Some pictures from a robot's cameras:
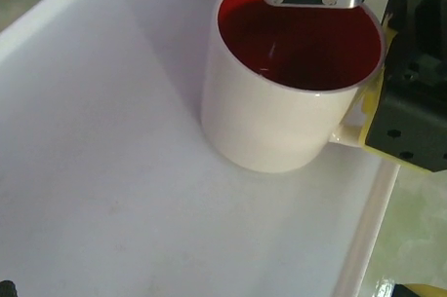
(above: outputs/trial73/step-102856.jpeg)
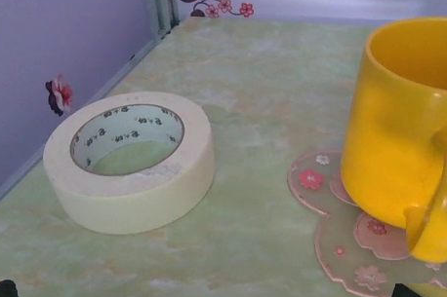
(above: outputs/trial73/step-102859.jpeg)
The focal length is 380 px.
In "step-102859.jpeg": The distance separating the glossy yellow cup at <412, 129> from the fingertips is 132 millimetres.
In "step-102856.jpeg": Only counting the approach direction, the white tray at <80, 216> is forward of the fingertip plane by 100 millimetres.
